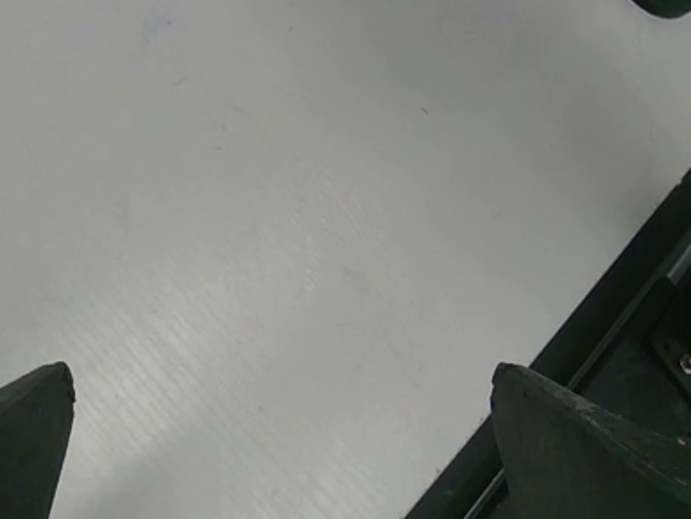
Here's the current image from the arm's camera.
[request] Which is nearest the camera out of the point at (25, 221) and the point at (675, 374)? Reply in plain English.
[reply] The point at (25, 221) is closest.
[request] Estimate the extra distance from the camera to the point at (686, 40) compared with the point at (110, 287). Reply in plain English.
[reply] 27.8 centimeters.
[request] Depth-wise, which is further back, the point at (589, 228) or the point at (233, 272)? Reply in plain English.
[reply] The point at (589, 228), by depth.
[request] Give the depth of the point at (13, 210) relative to the camera. Reply in plain English.
[reply] Roughly 33.4 centimeters.
[request] Checking: how far is the point at (13, 210) from the point at (589, 228)? Reply in plain English.
[reply] Close to 38.0 centimeters.
